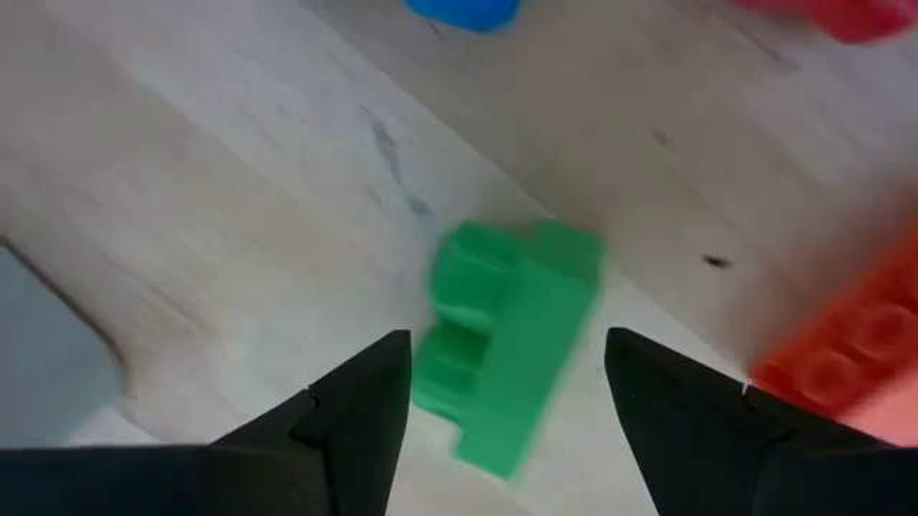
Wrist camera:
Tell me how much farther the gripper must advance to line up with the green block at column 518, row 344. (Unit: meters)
0.005 m more.
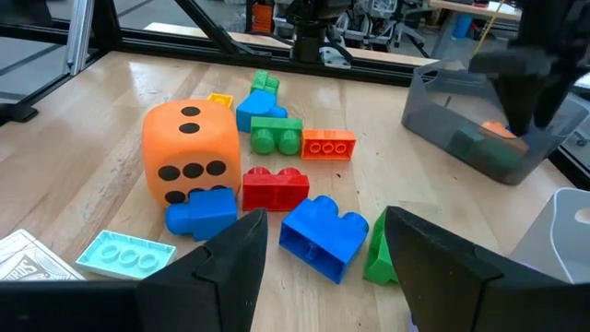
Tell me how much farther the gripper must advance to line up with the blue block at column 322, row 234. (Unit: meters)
0.116 m more.
